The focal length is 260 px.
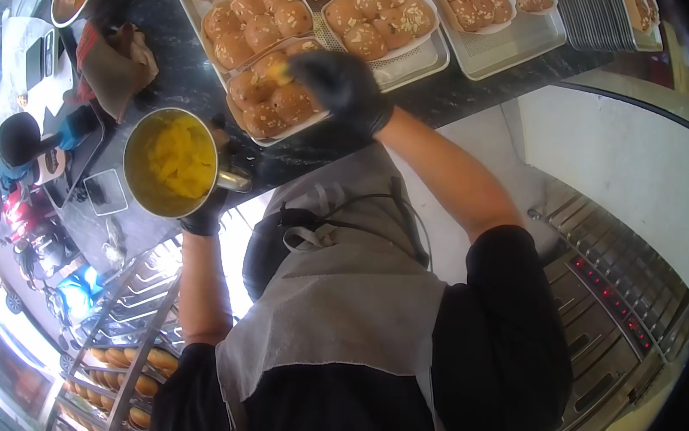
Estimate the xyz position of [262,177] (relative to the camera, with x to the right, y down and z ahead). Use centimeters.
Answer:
(-16.4, -7.5, 50.5)

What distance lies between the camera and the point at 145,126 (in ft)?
0.682

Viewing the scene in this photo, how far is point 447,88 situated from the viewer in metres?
0.451

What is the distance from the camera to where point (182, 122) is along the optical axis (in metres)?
0.281

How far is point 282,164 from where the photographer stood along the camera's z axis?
497mm

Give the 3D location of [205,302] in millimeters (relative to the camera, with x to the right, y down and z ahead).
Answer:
(-225, 148, 374)

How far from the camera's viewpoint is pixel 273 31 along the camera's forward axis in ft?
1.069

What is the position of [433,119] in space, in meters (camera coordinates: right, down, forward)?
(0.182, -0.188, 0.480)

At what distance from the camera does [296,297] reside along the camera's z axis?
0.245 m

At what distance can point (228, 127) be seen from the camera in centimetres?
44.1

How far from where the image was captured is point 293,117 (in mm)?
401

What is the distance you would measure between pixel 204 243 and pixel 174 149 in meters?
0.153

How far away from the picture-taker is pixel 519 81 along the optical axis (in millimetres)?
445

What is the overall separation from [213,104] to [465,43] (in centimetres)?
52.0

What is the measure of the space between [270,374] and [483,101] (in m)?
0.594

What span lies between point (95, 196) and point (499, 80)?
101.6 centimetres
